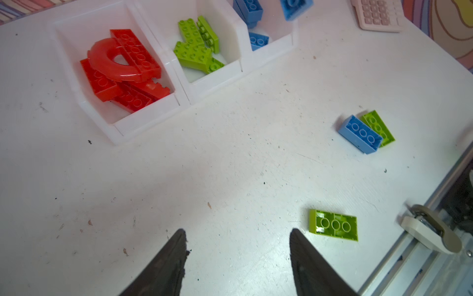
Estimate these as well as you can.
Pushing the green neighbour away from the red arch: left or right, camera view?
right

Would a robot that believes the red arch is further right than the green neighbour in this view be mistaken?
yes

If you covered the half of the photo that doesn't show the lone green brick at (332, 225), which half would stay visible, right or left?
right

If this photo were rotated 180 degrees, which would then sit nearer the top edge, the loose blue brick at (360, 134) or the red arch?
the loose blue brick

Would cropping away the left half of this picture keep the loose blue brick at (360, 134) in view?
yes

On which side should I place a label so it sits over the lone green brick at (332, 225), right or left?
right

